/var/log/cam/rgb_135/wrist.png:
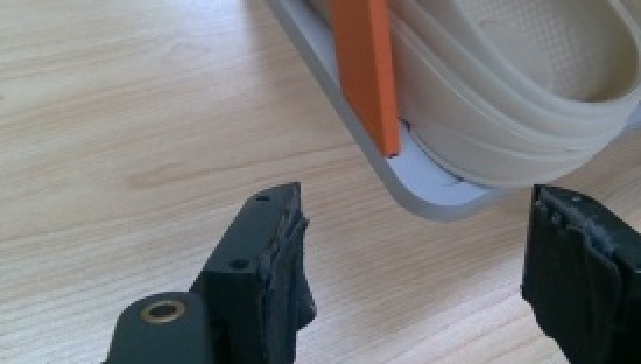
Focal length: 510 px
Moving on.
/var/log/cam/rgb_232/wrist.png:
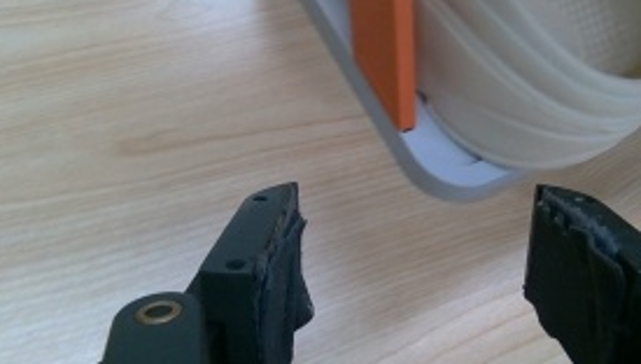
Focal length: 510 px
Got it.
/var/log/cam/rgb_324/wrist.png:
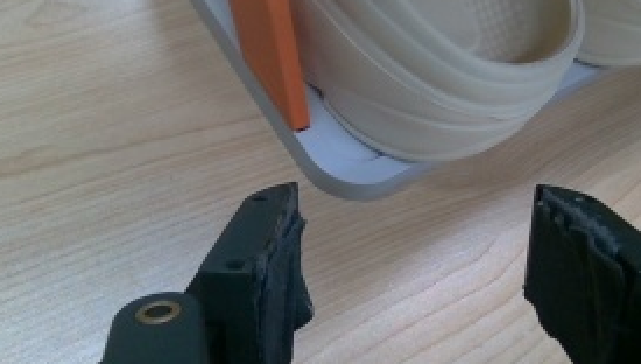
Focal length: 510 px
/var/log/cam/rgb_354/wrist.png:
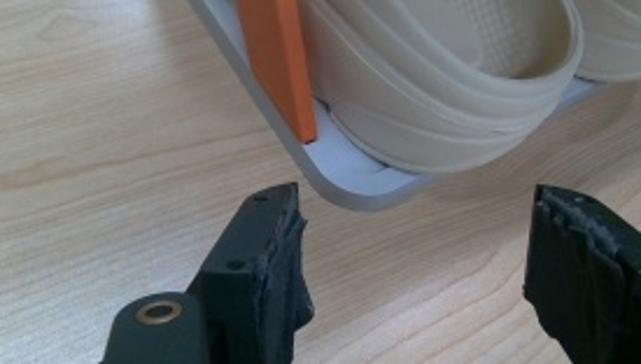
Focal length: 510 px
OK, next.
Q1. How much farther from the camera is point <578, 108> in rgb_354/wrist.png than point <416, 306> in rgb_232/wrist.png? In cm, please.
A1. 7.4cm

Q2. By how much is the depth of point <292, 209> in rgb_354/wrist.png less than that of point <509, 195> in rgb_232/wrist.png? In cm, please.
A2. 10.1cm

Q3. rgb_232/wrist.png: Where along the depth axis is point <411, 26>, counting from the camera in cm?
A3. 17.2cm

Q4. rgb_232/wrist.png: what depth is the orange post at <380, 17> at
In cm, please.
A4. 17.6cm

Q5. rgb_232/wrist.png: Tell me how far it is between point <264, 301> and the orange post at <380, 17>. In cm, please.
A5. 12.7cm

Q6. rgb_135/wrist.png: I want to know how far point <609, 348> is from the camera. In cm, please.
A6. 7.2cm

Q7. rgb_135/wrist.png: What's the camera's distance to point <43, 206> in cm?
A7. 18.9cm

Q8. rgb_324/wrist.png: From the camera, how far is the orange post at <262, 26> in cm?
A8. 16.9cm

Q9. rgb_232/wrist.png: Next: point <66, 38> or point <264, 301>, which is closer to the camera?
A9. Point <264, 301>

